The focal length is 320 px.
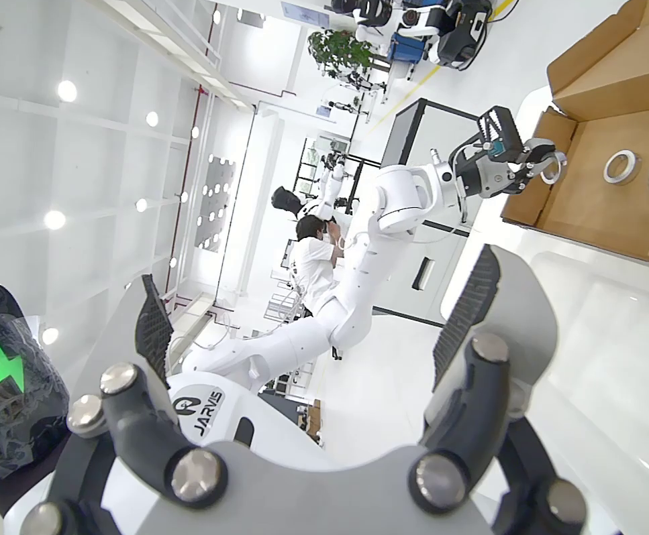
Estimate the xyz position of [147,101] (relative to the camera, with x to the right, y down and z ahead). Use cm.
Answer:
(-257.2, -236.8, 447.5)

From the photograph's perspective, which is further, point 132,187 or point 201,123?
point 201,123

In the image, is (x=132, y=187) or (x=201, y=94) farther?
(x=201, y=94)

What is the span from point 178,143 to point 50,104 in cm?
252.3

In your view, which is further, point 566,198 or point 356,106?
point 356,106

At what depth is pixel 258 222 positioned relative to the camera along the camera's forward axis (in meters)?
6.453

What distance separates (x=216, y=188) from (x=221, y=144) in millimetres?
849

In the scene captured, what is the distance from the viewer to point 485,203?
0.832 meters

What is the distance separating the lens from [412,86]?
438.9cm

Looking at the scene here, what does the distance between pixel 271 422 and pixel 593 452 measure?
1.352ft

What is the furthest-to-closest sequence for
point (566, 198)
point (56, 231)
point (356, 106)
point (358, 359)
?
point (356, 106) > point (358, 359) > point (56, 231) > point (566, 198)

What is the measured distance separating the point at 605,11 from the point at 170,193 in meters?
6.003

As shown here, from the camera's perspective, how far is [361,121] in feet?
18.734

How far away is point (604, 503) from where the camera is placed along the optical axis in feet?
1.151

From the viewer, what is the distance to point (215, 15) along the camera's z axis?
5.214 m

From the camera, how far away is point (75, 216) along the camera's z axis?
3734mm

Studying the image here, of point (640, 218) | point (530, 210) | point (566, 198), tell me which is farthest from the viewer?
point (530, 210)

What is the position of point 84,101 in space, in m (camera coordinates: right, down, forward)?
(-2.731, -1.874, 3.480)

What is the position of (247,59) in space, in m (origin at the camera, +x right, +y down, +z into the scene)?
(-1.459, -3.801, 5.730)

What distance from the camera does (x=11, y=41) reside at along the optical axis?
2545 millimetres

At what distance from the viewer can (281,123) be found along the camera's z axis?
6075 millimetres

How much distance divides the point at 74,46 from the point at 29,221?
190.9 centimetres

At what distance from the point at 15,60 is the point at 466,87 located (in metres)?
4.181
